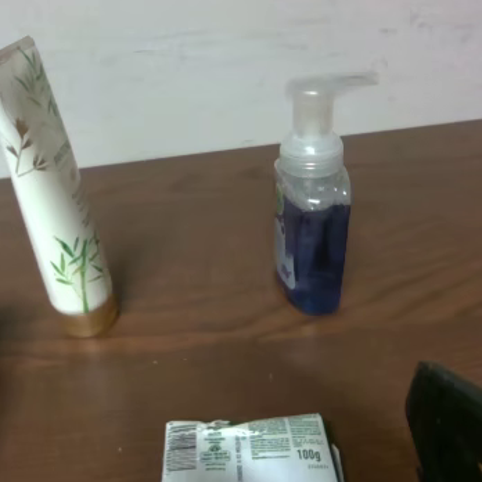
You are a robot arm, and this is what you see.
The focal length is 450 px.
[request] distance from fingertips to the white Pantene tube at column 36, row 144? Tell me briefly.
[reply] roughly 213 millimetres
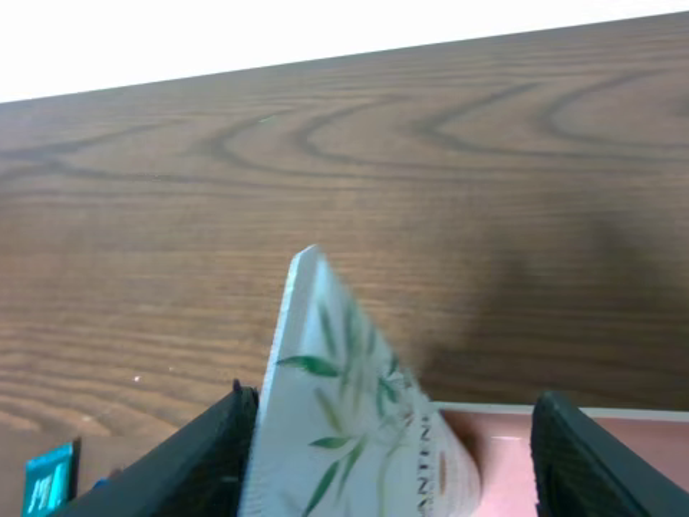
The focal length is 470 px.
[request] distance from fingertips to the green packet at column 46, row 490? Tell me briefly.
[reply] roughly 319 millimetres
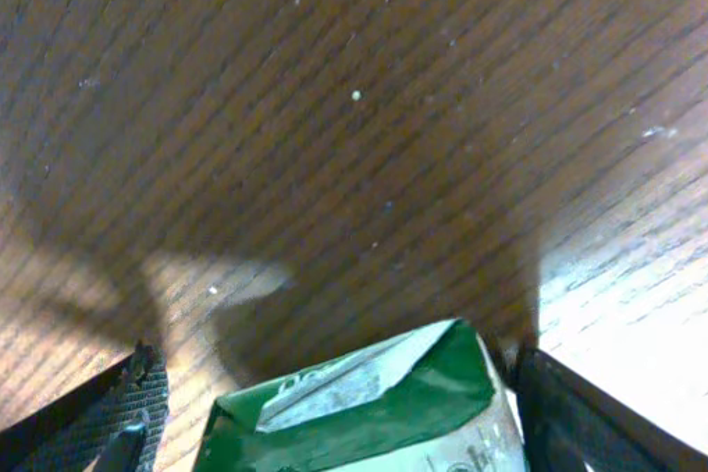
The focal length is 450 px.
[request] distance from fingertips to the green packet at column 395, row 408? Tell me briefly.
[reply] roughly 16 millimetres
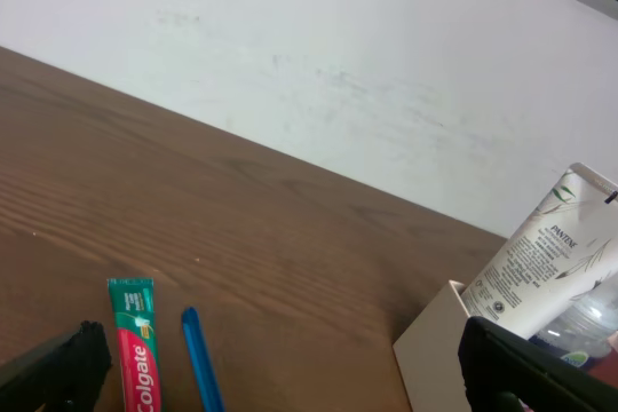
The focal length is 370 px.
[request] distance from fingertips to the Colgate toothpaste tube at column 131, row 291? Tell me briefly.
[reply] roughly 219 millimetres
